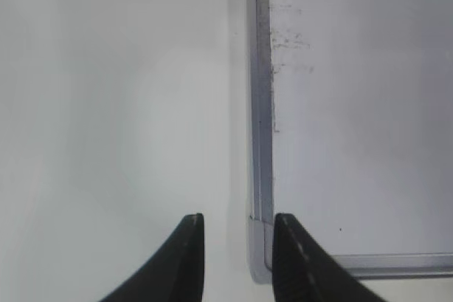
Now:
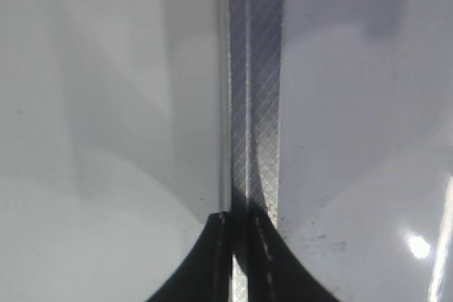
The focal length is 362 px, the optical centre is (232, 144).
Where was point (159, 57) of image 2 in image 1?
out of view
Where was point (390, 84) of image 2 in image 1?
out of view
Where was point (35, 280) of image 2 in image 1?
[164, 33]
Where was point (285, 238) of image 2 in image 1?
[274, 13]
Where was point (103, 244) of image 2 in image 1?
[194, 21]
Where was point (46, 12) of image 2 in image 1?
out of view
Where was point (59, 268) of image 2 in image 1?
[175, 29]
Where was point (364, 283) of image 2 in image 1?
[316, 44]
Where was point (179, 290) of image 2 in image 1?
on the gripper
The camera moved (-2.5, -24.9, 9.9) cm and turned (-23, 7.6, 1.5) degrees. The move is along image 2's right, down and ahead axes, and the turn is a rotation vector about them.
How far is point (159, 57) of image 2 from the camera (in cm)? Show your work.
Match in image 1: out of view, so can't triangulate
Depth by eye ≈ 11.9 cm
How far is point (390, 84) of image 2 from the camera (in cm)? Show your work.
Match in image 1: out of view, so can't triangulate
Depth by eye ≈ 12.4 cm
